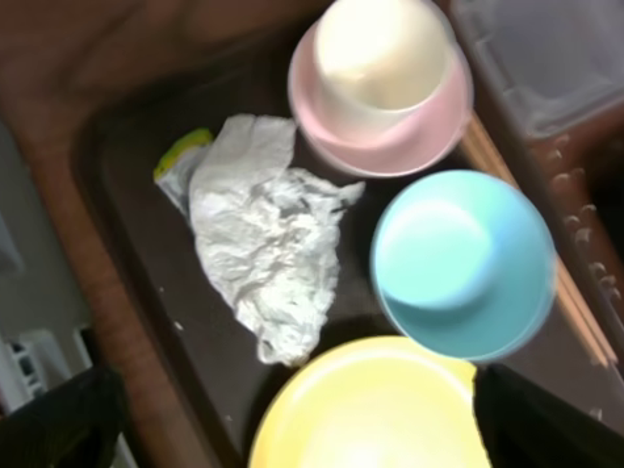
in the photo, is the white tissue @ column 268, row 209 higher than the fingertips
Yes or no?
yes
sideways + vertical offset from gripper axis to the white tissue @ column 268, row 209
0.7 in to the left; 1.4 in down
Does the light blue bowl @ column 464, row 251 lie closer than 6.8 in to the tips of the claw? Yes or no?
no
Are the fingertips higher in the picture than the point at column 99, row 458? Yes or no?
yes
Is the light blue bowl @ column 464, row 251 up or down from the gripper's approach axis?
down
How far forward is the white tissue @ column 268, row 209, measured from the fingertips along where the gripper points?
7.6 in
